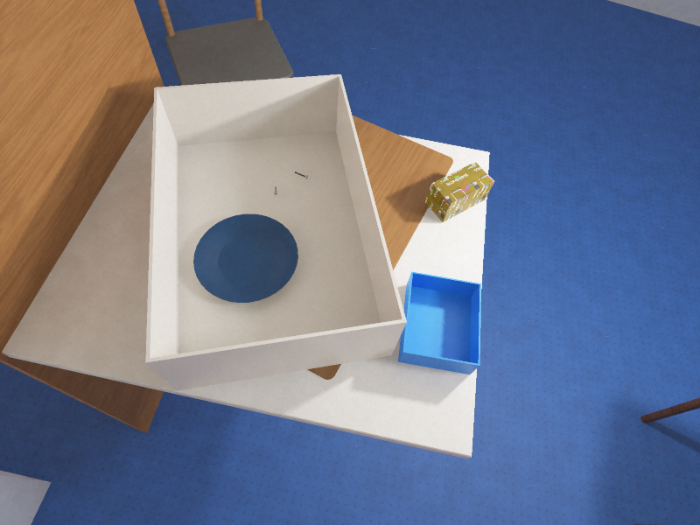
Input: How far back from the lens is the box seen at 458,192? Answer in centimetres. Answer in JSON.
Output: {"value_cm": 99.1}
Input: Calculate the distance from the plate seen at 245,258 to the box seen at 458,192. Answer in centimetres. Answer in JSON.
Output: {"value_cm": 48.4}
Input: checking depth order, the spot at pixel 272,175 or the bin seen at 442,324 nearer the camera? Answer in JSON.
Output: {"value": "bin seen at 442,324"}
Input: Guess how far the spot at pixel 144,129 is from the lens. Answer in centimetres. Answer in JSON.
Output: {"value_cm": 112.1}
